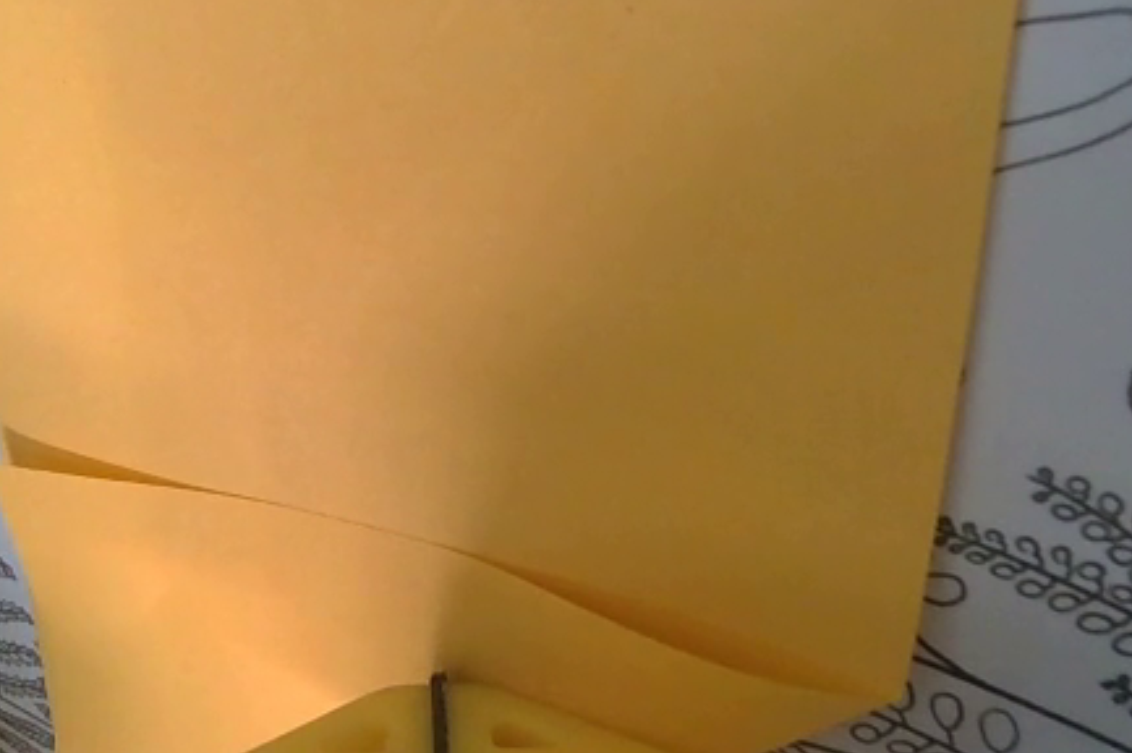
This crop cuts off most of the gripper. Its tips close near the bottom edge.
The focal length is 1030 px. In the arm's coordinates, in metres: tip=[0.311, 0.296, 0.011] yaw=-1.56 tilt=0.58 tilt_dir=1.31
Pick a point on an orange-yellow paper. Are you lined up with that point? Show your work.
Orange-yellow paper: pixel (464, 116)
Going straight down, the gripper lands at: (447, 727)
Error right in the picture ≈ 0.004 m
Error up in the picture ≈ 0.055 m
Picture right, in the arm's axes = (cos(yaw), sin(yaw)) = (cos(-1.56), sin(-1.56)) = (0.011, -1.000)
Picture up, in the arm's axes = (-sin(yaw), cos(yaw)) = (1.000, 0.011)
Move = error right × picture right + error up × picture up = 0.004 × (0.011, -1.000) + 0.055 × (1.000, 0.011) = (0.055, -0.003) m
Goal = tip + move = (0.311, 0.296) + (0.055, -0.003) = (0.366, 0.293) m
Distance to move = √(0.055² + (-0.003)²) = 0.055 m
Lined up (within 0.02 m)? 0.055 ≥ 0.02, so no
